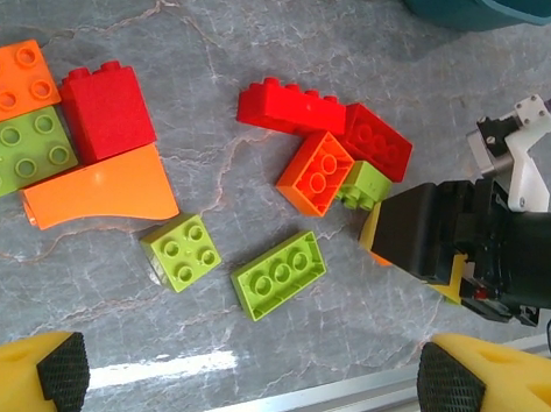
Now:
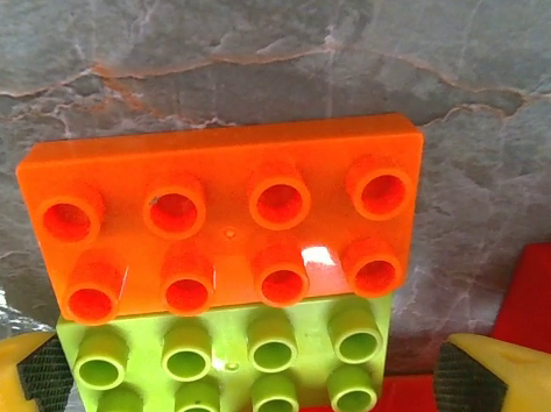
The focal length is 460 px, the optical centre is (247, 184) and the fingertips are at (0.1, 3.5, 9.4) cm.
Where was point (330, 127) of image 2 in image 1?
[2, 47]
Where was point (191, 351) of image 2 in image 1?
out of view
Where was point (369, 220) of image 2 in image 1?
[26, 66]
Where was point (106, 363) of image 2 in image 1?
out of view
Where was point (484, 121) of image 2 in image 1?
[64, 42]
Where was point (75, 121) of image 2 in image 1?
out of view
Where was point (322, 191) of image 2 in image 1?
[5, 60]
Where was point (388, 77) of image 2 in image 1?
[19, 32]
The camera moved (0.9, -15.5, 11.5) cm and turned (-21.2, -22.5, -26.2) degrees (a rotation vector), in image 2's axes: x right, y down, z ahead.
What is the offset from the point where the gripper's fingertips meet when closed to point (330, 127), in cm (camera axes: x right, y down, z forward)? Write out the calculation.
Match in image 1: (2, 47)
Lens distortion: small
Corrected for the turn = (2, 47) rotated by (21.2, 22.5, 26.2) degrees = (302, -214)
Parallax in y = -214 - 127 = -341 px
Pixels from centre = -214 - 184 = -398 px
Depth = (focal length · move down - pixels from centre · move ahead) / parallax = (460 · (-15.5) - (-398) · 11.5) / (-341) = (-7130 - (-4577)) / (-341) = -2553 / (-341) = 7.5 cm
Right of the camera = (x - centre x) · depth / focal length = (330 - 247) · 7.5 / 460 = 1.4 cm
Down from the camera = (y - centre y) · depth / focal length = (127 - 184) · 7.5 / 460 = -0.9 cm
Offset = (right, down, depth) - fingertips = (1.4, -0.9, 7.5) - (0.1, 3.5, 9.4) = (1.3, -4.4, -1.9) cm
Would closing now pinch that exact spot? no
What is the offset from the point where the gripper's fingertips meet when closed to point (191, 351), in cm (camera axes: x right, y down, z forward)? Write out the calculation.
Match in image 1: out of view, so can't triangulate
Estimated depth ≈ 8.4 cm
Right of the camera = (x - centre x) · depth / focal length = (191 - 247) · 8.4 / 460 = -1.0 cm
Down from the camera = (y - centre y) · depth / focal length = (351 - 184) · 8.4 / 460 = 3.0 cm
Offset = (right, down, depth) - fingertips = (-1.0, 3.0, 8.4) - (0.1, 3.5, 9.4) = (-1.1, -0.5, -1.0) cm
Would closing now pinch that exact spot? yes
